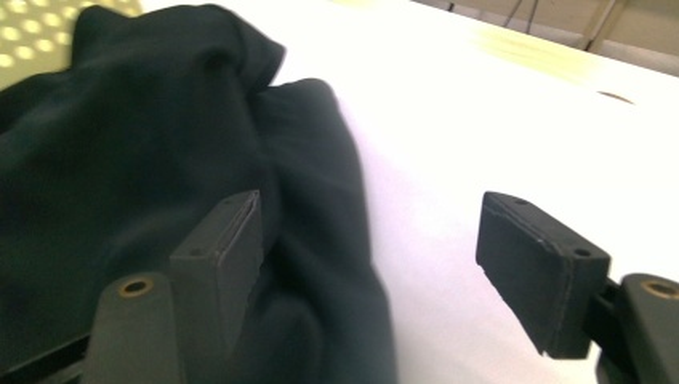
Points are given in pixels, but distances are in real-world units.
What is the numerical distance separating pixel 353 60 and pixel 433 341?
0.751 ft

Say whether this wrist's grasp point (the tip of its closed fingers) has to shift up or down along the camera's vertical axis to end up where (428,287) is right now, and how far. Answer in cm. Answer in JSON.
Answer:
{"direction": "down", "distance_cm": 3.9}

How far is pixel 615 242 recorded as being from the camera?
0.176 meters

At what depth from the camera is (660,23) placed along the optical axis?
40.80 inches

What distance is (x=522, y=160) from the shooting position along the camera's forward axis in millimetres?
214

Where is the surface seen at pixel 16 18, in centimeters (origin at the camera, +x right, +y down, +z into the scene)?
(-24.2, -13.1, 26.2)

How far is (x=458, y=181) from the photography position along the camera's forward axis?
0.206m

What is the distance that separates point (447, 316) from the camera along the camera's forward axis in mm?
156

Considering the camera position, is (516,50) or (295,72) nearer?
(295,72)

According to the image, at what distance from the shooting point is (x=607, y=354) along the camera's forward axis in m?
0.061

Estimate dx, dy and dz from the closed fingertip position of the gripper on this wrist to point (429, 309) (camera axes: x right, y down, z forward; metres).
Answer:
(0.033, 0.047, 0.046)

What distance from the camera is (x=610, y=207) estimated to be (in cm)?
19.1

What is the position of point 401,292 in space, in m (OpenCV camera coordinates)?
(0.029, 0.047, 0.164)

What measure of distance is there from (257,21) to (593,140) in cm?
30.6

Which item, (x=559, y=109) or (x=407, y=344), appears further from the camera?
(x=559, y=109)

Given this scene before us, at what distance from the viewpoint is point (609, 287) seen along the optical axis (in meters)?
0.066

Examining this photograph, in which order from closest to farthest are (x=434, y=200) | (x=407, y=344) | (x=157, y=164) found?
(x=407, y=344), (x=157, y=164), (x=434, y=200)

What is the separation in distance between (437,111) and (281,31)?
0.178m

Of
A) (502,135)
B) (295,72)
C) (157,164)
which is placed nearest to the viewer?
(157,164)

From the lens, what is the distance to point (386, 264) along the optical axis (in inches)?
6.82

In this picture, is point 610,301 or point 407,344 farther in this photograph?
point 407,344

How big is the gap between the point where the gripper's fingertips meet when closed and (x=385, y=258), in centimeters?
7.0

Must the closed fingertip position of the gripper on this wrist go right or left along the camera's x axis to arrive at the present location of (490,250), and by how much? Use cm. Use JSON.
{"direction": "right", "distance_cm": 3.1}

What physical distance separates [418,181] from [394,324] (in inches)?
3.39

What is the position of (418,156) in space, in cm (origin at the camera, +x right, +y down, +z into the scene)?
(5.0, -2.2, 22.0)

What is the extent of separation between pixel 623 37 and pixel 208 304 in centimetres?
149.3

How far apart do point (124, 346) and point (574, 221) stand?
0.208 m
